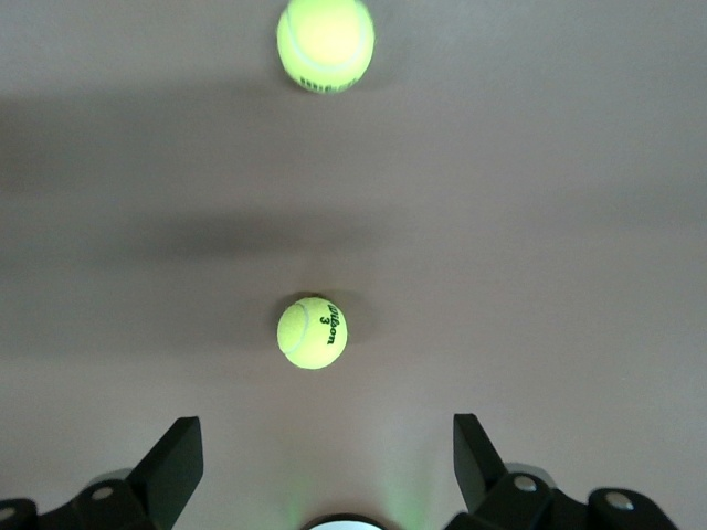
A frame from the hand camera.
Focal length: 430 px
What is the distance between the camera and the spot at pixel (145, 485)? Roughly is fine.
11 centimetres
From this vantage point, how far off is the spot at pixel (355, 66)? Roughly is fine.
29 centimetres
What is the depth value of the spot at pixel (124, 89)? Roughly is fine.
34 centimetres
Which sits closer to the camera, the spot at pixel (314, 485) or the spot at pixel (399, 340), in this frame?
the spot at pixel (399, 340)
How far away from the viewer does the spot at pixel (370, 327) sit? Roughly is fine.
45 centimetres
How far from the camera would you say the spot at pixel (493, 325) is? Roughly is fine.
45 centimetres
